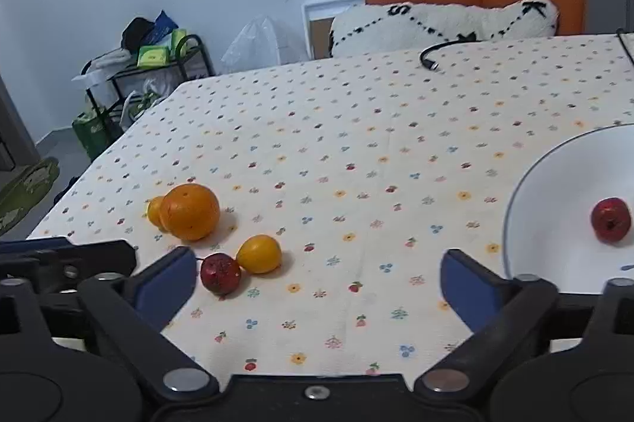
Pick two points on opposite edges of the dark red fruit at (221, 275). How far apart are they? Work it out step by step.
Actual span ≈ 2.7 cm
Edges: (210, 254), (231, 293)
Span in the image = √((231 - 210)² + (293 - 254)²) = 44 px
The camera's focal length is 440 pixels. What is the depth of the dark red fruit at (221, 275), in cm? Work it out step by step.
Distance = focal length · actual span / span in the image = 440 · 2.7 / 44 = 27.0 cm
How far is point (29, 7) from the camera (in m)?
2.060
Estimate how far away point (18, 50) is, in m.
2.243
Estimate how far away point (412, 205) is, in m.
0.285
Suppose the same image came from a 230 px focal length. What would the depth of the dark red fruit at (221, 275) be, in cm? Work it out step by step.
Distance = focal length · actual span / span in the image = 230 · 2.7 / 44 = 14.1 cm
